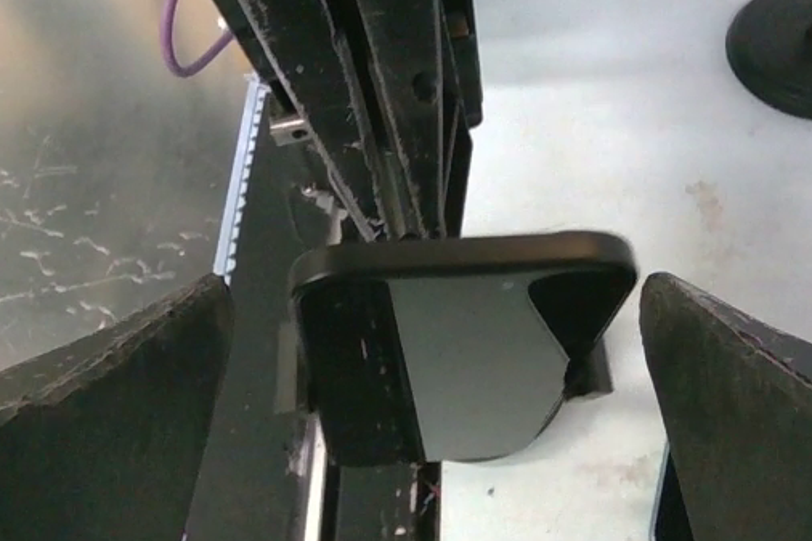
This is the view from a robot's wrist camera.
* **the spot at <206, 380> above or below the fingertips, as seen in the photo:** below
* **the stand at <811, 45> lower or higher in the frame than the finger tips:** higher
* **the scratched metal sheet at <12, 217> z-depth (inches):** 17.4
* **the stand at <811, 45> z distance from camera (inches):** 18.8
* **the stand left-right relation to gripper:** right
